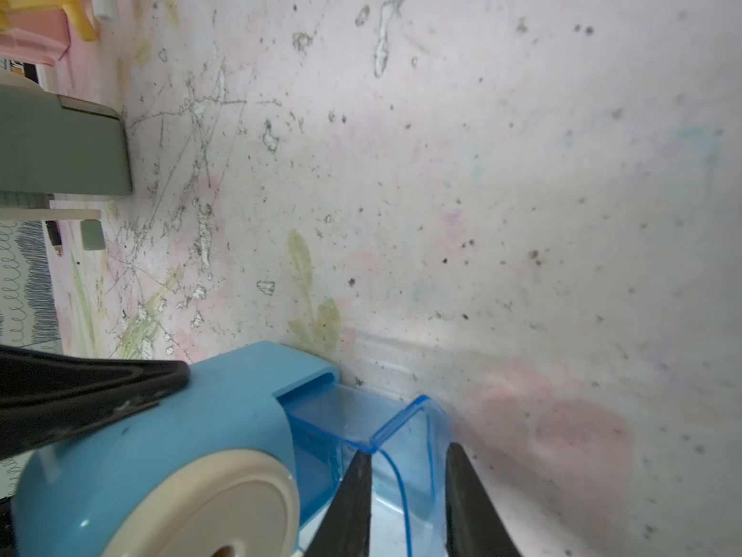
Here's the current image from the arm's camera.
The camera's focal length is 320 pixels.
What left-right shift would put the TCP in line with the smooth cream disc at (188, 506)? 5.1 cm to the left
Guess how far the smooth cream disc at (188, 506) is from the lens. 7.6 cm
